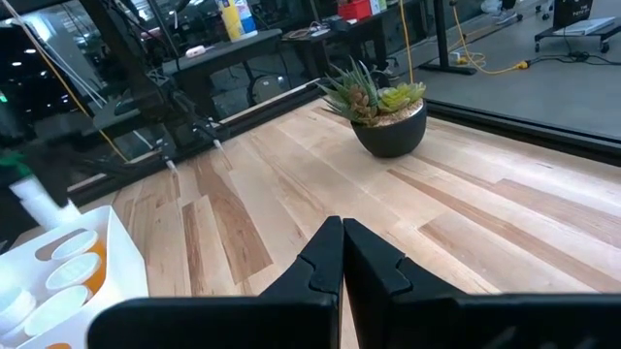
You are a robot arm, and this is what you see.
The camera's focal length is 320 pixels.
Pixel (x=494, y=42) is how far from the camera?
3472 millimeters
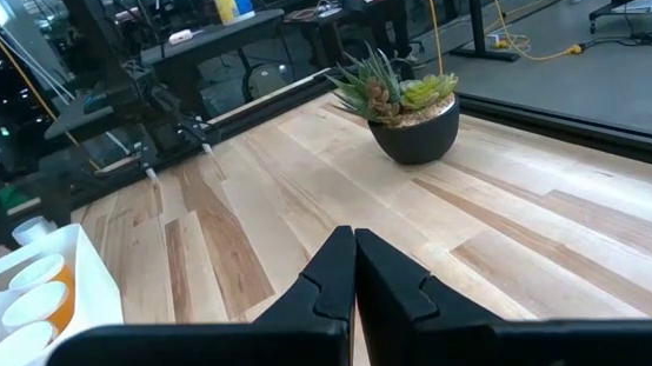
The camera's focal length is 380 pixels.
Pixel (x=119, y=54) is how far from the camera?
606 millimeters
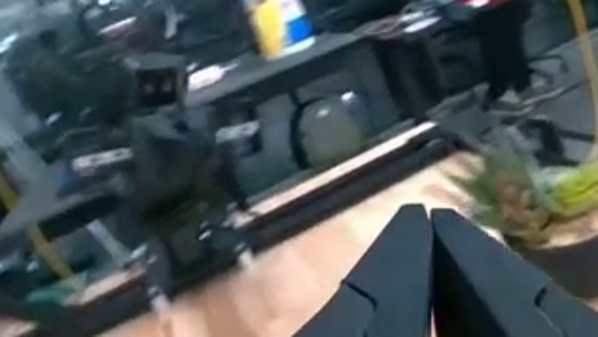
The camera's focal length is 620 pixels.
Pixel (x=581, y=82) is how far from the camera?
3435 millimeters
